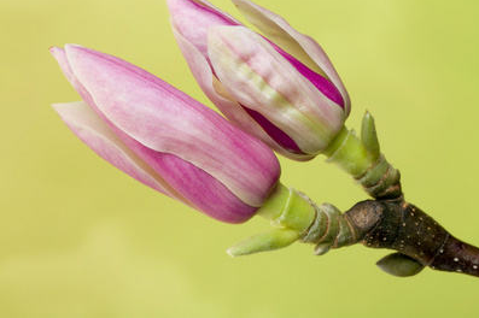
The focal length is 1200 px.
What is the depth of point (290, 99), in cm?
23.2
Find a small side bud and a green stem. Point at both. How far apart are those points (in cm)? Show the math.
Small side bud: at (264, 242), depth: about 23.3 cm
Green stem: at (348, 153), depth: about 24.5 cm
Gap across the image: about 2.4 cm
Depth gap = 24.5 - 23.3 = 1.2 cm
Total distance = sqrt(gap across the image^2 + depth gap^2) = sqrt(2.4^2 + 1.2^2) = 2.7 cm
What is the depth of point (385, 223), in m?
0.25
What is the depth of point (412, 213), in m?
0.25
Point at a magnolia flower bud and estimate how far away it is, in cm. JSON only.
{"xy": [164, 136], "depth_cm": 22.1}
